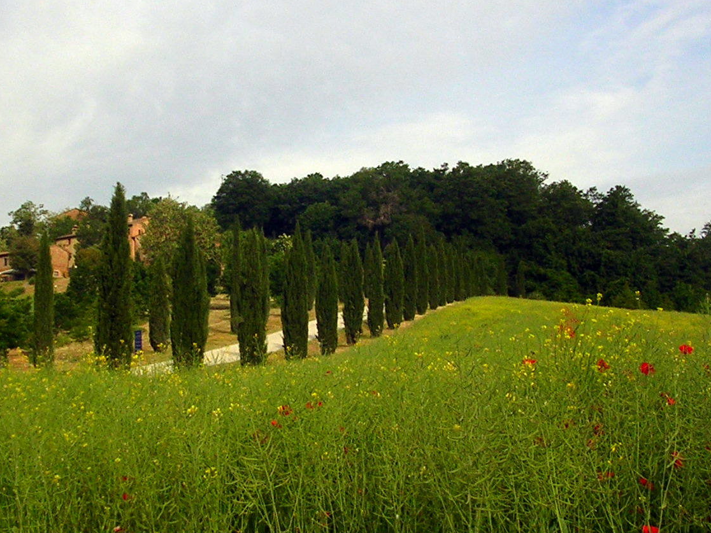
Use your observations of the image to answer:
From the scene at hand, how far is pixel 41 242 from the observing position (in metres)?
22.6

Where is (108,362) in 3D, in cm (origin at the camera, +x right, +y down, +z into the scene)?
(-424, 165, 1149)

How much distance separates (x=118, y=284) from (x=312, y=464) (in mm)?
14099

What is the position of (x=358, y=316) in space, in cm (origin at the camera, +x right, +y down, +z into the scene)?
(4, 240, 3281)

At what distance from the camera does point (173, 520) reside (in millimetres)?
2839

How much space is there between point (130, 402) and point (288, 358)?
8.65 m

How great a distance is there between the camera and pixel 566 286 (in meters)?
65.6

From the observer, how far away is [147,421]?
12.8 feet

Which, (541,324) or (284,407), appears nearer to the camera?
(284,407)

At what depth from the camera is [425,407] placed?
3.54m

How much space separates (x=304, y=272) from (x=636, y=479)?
2218 cm

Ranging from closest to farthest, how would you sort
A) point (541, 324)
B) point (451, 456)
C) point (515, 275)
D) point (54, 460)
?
point (451, 456), point (54, 460), point (541, 324), point (515, 275)

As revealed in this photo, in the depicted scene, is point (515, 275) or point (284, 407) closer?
point (284, 407)

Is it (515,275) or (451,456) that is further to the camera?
(515,275)

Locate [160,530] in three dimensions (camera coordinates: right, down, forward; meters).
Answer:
(-0.84, 1.14, 2.84)

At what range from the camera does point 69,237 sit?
65880 mm

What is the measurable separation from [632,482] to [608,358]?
1558mm

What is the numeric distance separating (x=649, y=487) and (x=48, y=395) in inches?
189

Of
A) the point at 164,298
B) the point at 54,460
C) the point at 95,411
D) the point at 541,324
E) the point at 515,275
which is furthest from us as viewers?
the point at 515,275

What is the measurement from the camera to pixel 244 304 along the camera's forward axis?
21.5 metres

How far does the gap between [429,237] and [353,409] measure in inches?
2603

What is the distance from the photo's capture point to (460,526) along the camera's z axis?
9.17ft

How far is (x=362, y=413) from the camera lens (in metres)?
3.82
